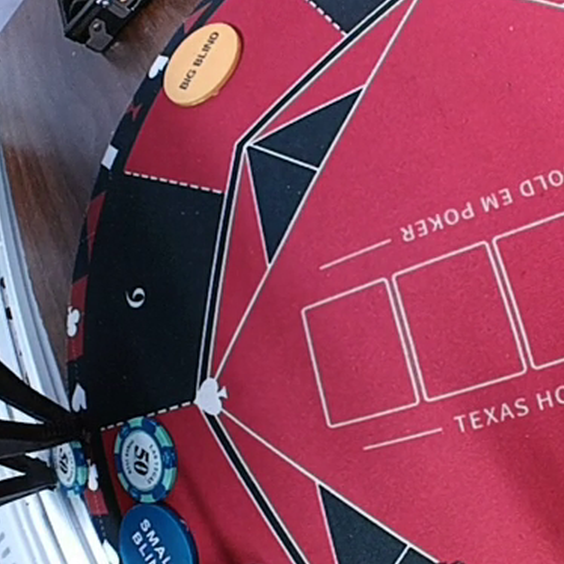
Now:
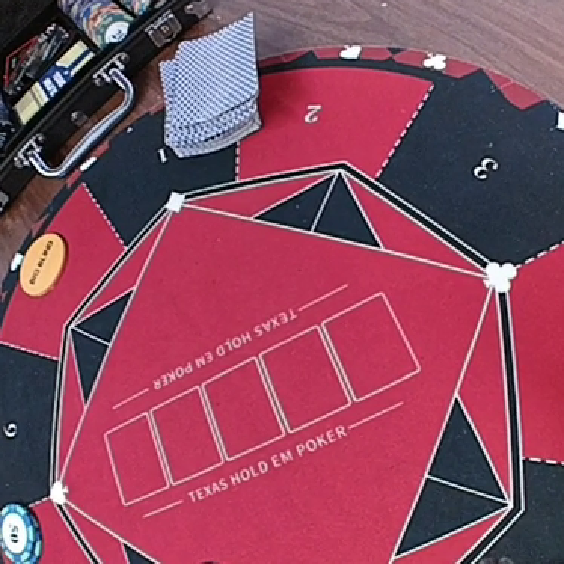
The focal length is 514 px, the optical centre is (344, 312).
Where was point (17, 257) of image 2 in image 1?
[159, 60]
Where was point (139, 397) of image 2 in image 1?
[372, 253]
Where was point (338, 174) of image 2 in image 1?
out of view
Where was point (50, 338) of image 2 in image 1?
[210, 162]
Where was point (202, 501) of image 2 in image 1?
[479, 432]
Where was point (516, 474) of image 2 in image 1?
out of view
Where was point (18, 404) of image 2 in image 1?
[152, 261]
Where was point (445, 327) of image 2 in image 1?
out of view
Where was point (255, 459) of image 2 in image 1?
out of view
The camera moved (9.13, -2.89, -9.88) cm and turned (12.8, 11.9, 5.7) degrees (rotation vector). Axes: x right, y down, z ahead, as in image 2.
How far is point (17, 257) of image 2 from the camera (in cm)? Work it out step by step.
Same point in image 1: (159, 60)
Lens distortion: too large to triangulate
Depth: about 34.9 cm
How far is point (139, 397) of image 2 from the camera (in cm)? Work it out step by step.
Same point in image 1: (372, 253)
Lens distortion: too large to triangulate
Depth: about 28.0 cm
